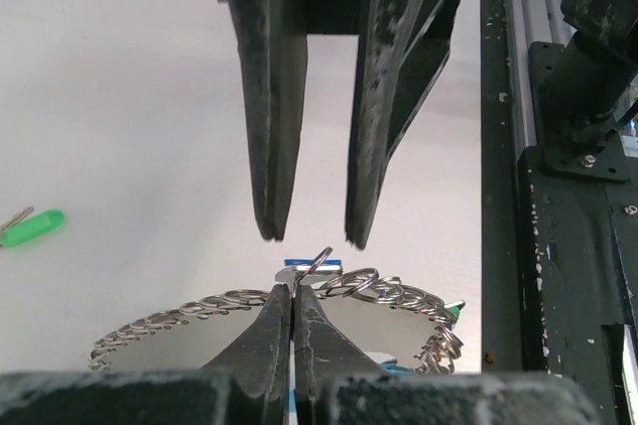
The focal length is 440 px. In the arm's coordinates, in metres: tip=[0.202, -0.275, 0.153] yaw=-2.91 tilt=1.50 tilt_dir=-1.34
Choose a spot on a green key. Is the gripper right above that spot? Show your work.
Green key: at (33, 227)
Going straight down, the gripper lands at: (293, 295)
Error right in the image ≈ -0.205 m
Error up in the image ≈ 0.136 m
Image right, in the arm's axes = (cos(yaw), sin(yaw)) = (cos(-2.91), sin(-2.91)) = (-0.973, -0.230)
Image up, in the arm's axes = (-sin(yaw), cos(yaw)) = (0.230, -0.973)
Move = error right · image right + error up · image up = -0.205 · (-0.973, -0.230) + 0.136 · (0.230, -0.973) = (0.231, -0.085) m
Goal = tip + move = (0.202, -0.275) + (0.231, -0.085) = (0.433, -0.360) m
Length of the move = √(0.231² + (-0.085)²) = 0.246 m
Lined up (within 0.02 m)? 0.246 ≥ 0.02, so no
